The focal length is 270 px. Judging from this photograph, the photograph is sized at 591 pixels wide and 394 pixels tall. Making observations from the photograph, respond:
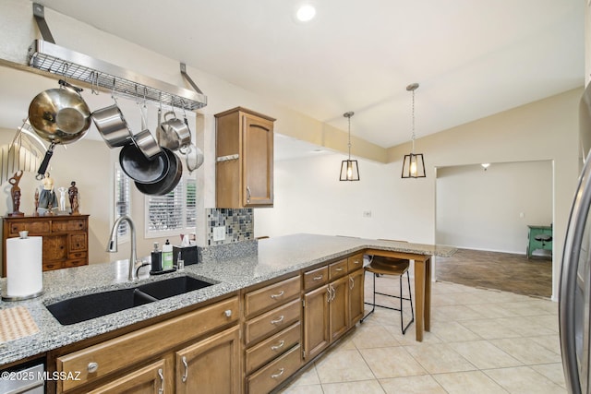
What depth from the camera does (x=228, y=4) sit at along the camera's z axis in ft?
4.95

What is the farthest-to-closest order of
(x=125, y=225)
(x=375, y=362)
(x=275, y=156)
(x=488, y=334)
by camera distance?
(x=275, y=156), (x=125, y=225), (x=488, y=334), (x=375, y=362)

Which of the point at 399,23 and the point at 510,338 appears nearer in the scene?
the point at 399,23

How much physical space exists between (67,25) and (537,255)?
30.0ft

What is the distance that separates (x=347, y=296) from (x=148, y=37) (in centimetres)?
257

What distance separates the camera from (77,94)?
1.42 meters

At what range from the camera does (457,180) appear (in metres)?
7.58

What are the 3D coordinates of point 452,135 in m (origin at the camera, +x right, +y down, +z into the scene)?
(2.69, -1.06, 4.62)

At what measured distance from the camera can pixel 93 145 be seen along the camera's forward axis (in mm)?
3879

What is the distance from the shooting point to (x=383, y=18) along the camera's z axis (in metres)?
1.79

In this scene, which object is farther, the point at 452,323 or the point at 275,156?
the point at 275,156

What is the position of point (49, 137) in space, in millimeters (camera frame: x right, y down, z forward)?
(-1266, -304, 1384)

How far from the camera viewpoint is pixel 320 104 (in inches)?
116

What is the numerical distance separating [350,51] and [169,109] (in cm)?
148

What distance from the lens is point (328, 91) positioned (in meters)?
2.70

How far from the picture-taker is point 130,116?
9.37ft

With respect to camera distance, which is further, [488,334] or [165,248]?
[488,334]

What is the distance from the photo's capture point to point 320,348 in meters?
2.27

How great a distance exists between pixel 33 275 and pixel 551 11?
3751 millimetres

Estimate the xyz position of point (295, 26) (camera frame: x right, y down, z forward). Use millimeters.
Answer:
(-3, -1104, 1739)

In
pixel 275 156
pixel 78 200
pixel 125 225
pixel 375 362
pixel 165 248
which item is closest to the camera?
pixel 165 248

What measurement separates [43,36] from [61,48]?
191 mm

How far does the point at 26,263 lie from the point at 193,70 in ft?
5.10
